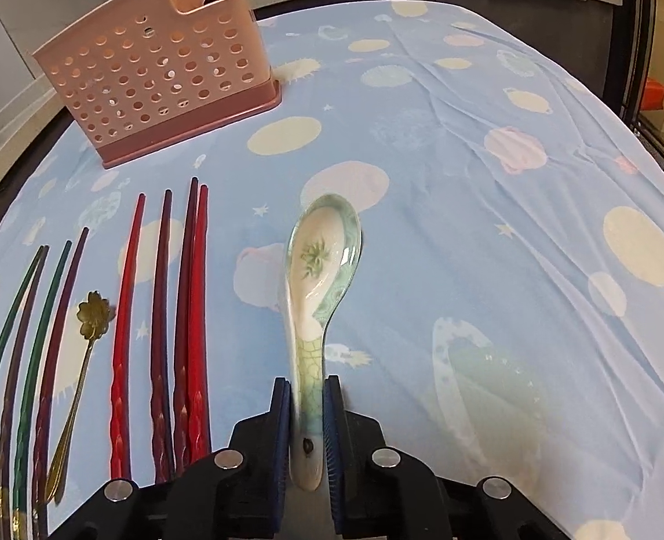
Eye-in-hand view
What's nearer the camera in this picture, the spot at pixel [175, 401] or the spot at pixel [290, 183]? Tell me briefly.
Answer:
That would be the spot at pixel [175, 401].
Compute the depth of the spot at pixel [199, 0] in camera coordinates. Use cm. Round it. Tell me briefly.
Answer:
It's about 23 cm away.
Find the depth of the spot at pixel [146, 241]. Use cm. Round it. Tell me briefly.
Answer:
The camera is 20 cm from the spot at pixel [146, 241].
